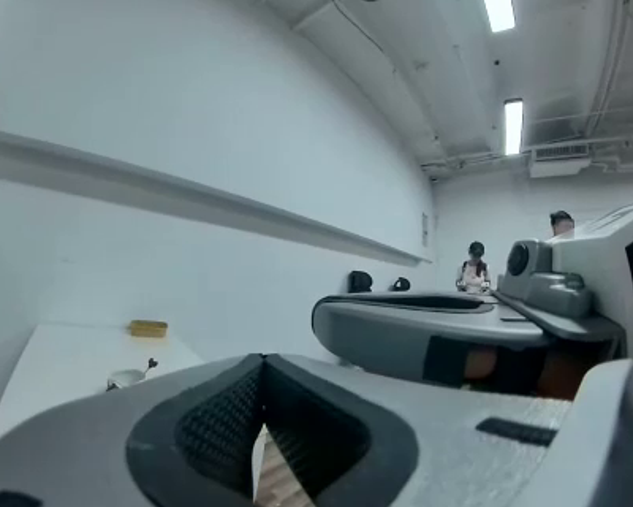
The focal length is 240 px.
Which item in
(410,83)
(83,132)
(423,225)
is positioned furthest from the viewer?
(423,225)

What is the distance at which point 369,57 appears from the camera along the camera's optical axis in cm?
197.5

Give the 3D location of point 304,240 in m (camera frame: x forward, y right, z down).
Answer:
(1.842, -0.089, -0.103)

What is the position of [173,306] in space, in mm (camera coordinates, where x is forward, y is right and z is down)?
(1055, -710, 283)

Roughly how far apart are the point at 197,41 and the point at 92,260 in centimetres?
130.6

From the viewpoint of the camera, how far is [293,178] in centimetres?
153.1

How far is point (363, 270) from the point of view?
2.57m

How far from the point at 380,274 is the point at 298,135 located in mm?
1929

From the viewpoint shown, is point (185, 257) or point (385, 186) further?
point (385, 186)

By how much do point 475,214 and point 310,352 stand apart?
13.075ft

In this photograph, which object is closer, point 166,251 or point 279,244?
point 166,251

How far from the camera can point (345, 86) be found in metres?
2.17

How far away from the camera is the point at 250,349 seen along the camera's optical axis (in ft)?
4.75

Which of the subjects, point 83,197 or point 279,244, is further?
point 279,244

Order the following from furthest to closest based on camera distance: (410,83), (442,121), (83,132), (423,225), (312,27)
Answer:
(423,225)
(442,121)
(410,83)
(312,27)
(83,132)

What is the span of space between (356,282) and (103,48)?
8.267ft

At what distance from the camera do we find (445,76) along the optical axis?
7.593 feet

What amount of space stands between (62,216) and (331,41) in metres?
2.48

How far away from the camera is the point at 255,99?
127.8cm

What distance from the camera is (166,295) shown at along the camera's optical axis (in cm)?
103.0

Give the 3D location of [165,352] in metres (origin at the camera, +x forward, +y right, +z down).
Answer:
(0.766, -0.561, 0.397)

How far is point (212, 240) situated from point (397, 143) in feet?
9.88

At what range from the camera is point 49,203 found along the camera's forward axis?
59.2 cm
